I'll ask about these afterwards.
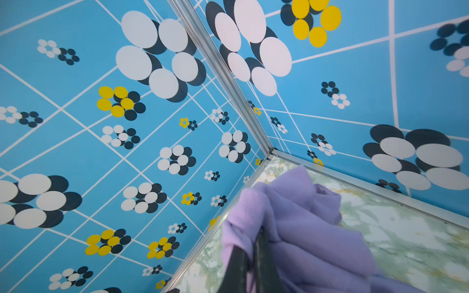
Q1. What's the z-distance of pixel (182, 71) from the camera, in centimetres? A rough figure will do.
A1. 49 centimeters.

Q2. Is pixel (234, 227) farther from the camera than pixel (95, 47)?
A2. No.

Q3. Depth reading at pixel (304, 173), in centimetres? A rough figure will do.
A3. 13 centimeters.

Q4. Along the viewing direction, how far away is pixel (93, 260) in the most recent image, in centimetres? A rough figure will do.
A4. 46 centimeters.

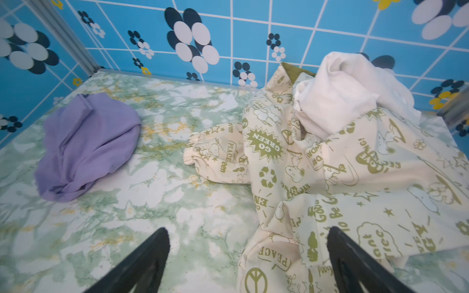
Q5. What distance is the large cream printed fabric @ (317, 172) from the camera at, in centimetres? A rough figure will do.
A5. 25 centimeters.

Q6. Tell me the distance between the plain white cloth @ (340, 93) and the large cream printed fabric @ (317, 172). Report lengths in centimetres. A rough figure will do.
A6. 12 centimeters.

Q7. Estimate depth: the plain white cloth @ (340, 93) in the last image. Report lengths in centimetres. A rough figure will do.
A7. 26 centimeters.

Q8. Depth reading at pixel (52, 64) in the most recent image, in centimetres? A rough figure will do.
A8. 56 centimeters.

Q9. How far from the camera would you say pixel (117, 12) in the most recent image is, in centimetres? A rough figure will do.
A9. 48 centimeters.

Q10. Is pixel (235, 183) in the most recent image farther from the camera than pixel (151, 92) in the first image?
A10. No.

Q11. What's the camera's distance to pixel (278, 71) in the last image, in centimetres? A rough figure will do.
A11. 46 centimeters.

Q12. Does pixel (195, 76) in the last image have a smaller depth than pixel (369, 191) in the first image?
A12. No.

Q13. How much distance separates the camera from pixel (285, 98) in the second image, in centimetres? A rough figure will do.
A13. 42 centimeters.

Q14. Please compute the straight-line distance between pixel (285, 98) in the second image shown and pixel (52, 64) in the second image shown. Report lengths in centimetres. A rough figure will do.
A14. 79 centimeters.

